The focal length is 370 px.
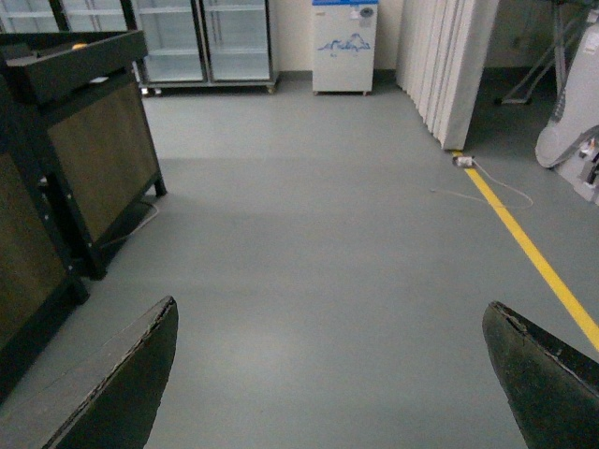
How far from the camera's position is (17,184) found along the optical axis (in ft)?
3.147

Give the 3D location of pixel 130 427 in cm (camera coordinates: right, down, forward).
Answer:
(-3.6, 4.2, 7.7)

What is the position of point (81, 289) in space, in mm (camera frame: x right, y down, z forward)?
(-695, 193, 1179)

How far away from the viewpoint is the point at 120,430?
0.074m

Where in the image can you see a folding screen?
[449, 56]

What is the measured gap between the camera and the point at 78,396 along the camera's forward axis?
6.5 cm

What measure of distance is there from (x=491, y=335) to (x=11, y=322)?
1.173m

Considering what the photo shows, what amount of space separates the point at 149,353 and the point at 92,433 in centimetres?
1.9

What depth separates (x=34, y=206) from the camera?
1.015 meters

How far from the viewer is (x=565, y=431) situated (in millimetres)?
73

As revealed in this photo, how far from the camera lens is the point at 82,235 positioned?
1.191 metres

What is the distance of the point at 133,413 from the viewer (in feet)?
0.257

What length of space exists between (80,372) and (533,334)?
9.5cm

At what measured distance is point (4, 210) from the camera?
3.026 feet
